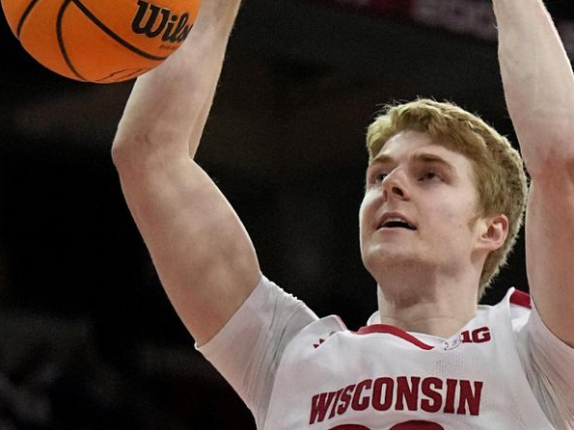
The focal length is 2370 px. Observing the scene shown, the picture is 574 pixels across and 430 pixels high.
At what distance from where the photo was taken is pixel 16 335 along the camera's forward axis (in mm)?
14500

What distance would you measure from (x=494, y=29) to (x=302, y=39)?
1521 mm

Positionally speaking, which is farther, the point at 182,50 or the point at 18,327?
the point at 18,327

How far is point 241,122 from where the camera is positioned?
18515 millimetres

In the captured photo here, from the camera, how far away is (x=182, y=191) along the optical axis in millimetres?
5635

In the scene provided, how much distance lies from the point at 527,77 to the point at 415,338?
2.70ft

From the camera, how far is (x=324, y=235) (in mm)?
18422

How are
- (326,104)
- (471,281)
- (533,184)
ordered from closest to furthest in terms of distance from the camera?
(533,184), (471,281), (326,104)

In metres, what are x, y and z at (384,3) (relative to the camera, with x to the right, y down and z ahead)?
(0.67, -1.45, 16.23)

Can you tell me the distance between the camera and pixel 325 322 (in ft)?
18.9

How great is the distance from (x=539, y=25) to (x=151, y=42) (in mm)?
863

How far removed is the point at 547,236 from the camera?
191 inches

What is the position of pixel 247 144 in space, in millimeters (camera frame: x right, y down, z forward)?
(-307, -550, 18360)

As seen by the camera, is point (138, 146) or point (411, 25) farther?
point (411, 25)

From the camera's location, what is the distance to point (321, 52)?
650 inches

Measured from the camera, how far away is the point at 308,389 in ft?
17.7

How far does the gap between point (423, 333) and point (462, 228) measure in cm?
28

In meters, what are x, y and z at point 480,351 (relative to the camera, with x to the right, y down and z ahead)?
(0.43, 0.30, 5.23)

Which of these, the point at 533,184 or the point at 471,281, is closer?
the point at 533,184

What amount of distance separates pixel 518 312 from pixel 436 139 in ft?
1.88

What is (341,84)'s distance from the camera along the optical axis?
1879 centimetres

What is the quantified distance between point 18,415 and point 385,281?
7.86 m

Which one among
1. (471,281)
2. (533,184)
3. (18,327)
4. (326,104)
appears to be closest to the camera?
(533,184)
